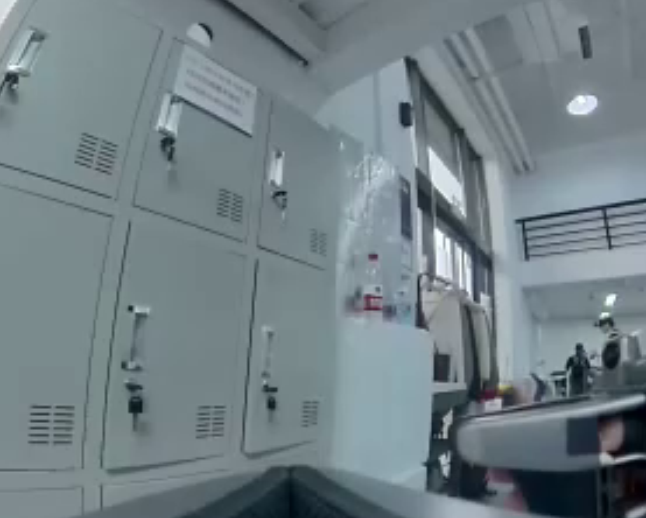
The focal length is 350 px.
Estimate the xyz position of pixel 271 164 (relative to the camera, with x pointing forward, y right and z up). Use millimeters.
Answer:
(850, -123, 234)

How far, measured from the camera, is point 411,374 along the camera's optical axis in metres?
1.116

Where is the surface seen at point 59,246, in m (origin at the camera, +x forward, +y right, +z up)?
(0.454, -0.400, 0.027)

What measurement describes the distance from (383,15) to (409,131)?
3.791ft

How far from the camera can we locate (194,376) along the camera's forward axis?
1.961 ft

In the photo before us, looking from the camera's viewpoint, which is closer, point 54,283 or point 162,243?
point 54,283

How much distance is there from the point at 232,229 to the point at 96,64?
420 millimetres

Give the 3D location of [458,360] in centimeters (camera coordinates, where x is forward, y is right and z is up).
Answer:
(214.5, 87.2, -63.3)

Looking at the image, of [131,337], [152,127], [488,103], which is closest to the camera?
[131,337]

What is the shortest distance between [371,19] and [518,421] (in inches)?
76.33

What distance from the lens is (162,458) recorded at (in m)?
0.514

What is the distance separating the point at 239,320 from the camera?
69.9 centimetres

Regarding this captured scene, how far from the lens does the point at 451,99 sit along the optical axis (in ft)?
14.018

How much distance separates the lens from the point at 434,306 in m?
2.310

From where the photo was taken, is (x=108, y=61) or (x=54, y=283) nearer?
(x=54, y=283)

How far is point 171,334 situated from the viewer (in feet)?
1.894

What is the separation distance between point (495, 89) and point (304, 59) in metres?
3.563

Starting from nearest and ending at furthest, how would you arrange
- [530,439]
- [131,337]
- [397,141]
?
1. [530,439]
2. [131,337]
3. [397,141]

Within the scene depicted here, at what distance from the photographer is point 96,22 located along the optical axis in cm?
54.1

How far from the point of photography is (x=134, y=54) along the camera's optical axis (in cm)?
59.8

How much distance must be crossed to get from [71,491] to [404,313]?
3.620 ft

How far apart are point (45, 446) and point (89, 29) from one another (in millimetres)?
740

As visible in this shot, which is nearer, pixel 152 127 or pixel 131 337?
pixel 131 337
